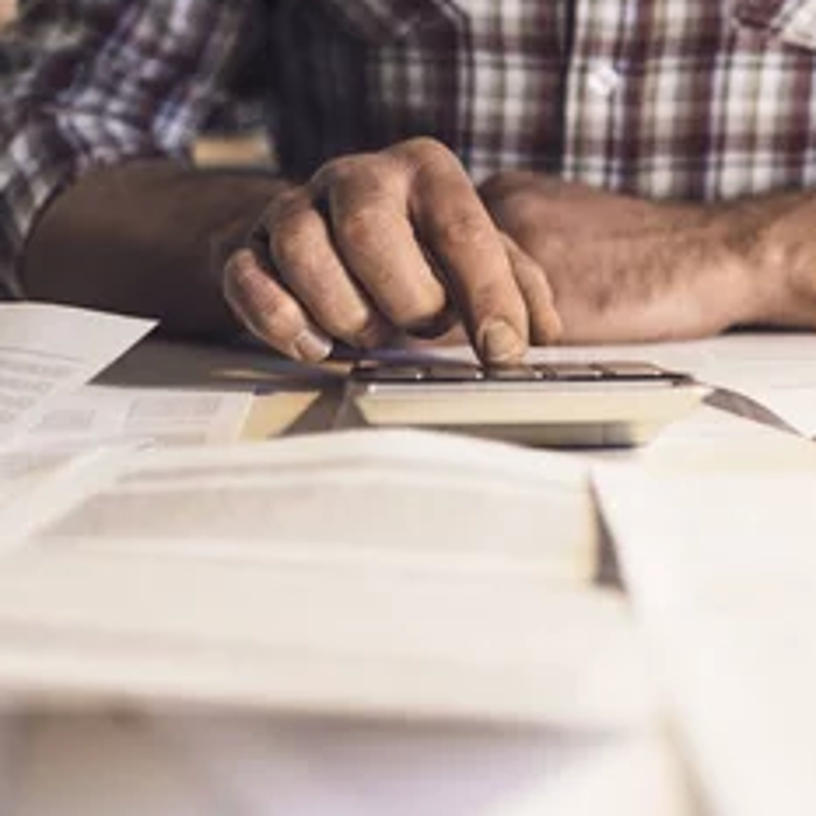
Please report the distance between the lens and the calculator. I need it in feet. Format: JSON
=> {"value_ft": 4}
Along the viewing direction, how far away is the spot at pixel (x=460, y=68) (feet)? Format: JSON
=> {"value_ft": 6}
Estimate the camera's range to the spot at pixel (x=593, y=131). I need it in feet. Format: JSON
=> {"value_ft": 6}
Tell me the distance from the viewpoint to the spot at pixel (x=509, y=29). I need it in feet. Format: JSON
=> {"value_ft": 6}
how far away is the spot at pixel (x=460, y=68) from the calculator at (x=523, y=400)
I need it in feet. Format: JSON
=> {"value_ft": 2}
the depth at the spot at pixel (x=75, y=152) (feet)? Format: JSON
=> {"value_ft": 5}
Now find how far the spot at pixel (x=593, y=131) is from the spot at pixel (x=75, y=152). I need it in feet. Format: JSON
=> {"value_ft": 1}
